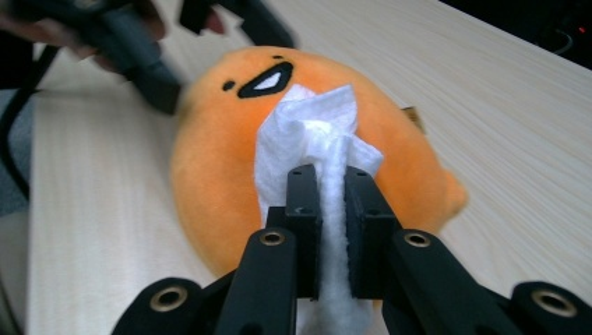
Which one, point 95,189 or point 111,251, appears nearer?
point 111,251

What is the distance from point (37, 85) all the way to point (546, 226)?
16.58 inches

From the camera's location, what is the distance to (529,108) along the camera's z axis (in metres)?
0.32

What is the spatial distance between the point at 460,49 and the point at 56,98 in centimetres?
46.9

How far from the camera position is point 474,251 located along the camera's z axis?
0.19 meters

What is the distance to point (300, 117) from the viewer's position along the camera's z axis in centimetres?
10.6

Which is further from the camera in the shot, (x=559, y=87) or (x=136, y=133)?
(x=559, y=87)

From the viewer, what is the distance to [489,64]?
384 millimetres

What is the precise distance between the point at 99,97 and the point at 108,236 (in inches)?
6.17

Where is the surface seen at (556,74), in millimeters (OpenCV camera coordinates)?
(327, -116, 378)

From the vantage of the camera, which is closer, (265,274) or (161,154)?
(265,274)

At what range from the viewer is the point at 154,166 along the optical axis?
22.4 cm

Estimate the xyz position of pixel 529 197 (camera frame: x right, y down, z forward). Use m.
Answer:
(0.179, 0.023, 0.230)

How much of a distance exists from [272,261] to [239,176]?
51 millimetres

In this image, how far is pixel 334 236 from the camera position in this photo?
0.278ft

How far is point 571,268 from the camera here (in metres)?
0.19

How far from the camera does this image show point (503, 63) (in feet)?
1.28
